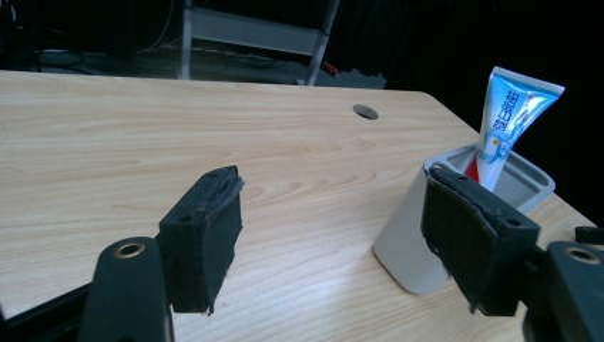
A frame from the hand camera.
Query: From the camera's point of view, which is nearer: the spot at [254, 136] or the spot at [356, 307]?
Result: Looks like the spot at [356, 307].
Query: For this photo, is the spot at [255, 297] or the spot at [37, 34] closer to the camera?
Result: Pretty sure it's the spot at [255, 297].
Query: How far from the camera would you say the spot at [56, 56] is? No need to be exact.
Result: Looks like 152 cm.
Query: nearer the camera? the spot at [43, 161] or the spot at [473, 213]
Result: Should be the spot at [473, 213].
